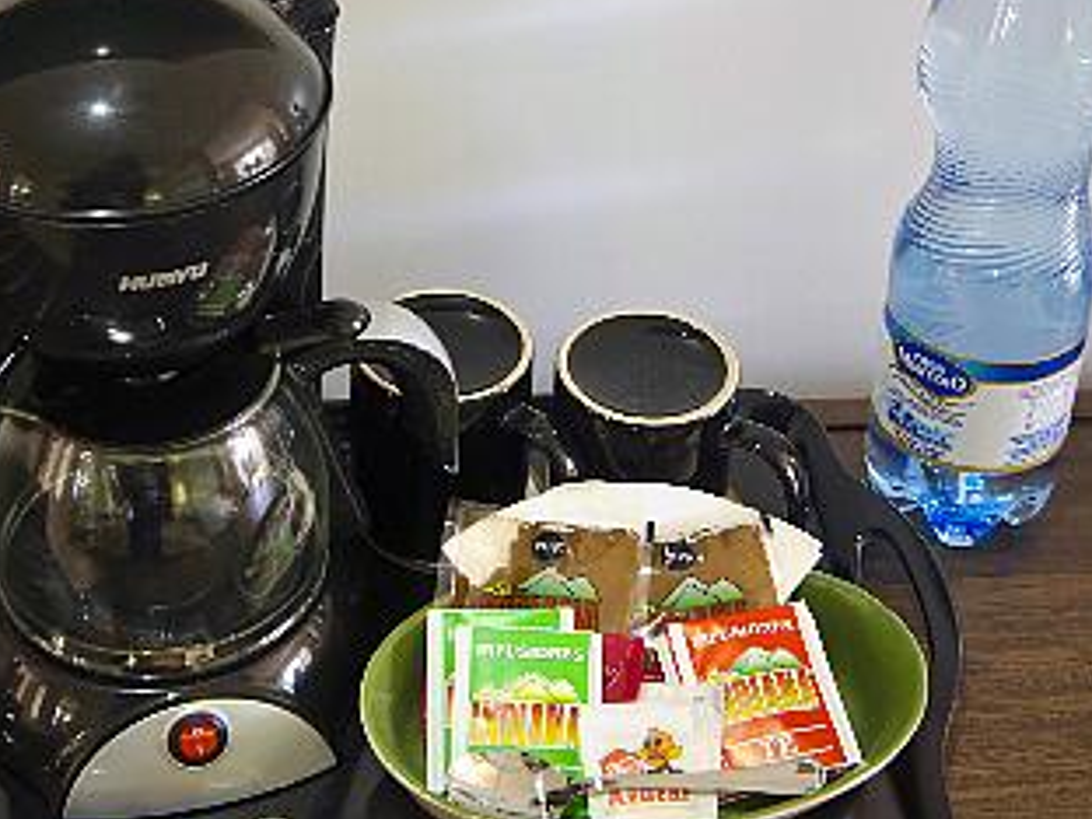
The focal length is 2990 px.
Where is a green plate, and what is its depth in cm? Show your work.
Location: (852, 659)
Endpoints: (383, 764), (922, 694)
Apparent size = √((922 - 383)² + (764 - 694)²) = 544 px
Actual size ≈ 20.4 cm
Depth = focal length · actual size / apparent size = 2990 · 20.4 / 544 = 112.1 cm
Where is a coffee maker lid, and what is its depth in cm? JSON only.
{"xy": [117, 92], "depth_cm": 94.6}
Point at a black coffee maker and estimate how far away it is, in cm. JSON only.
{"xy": [138, 344], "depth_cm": 98.4}
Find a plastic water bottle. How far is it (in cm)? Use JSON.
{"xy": [1009, 187], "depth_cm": 123.8}
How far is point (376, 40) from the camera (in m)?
1.227
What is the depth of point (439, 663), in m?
1.101
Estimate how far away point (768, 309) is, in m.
1.339
